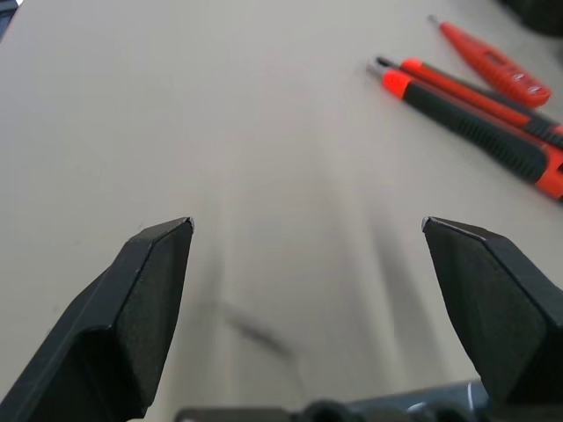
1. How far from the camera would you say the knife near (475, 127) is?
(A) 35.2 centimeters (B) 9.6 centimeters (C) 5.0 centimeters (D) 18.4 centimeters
(D) 18.4 centimeters
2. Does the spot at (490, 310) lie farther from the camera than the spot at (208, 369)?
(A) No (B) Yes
(A) No
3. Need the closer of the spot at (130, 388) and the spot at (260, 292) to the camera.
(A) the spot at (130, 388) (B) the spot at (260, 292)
(A) the spot at (130, 388)
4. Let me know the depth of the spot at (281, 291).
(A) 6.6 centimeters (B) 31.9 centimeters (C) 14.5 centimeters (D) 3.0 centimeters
(C) 14.5 centimeters
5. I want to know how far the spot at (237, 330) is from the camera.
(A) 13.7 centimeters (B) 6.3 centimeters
(A) 13.7 centimeters
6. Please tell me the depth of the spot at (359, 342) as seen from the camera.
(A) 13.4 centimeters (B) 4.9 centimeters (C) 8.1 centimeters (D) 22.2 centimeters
(A) 13.4 centimeters
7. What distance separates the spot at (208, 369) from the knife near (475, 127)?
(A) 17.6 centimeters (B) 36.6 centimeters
(A) 17.6 centimeters
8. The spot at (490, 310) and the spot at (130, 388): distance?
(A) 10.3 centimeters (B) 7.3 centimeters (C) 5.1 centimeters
(B) 7.3 centimeters
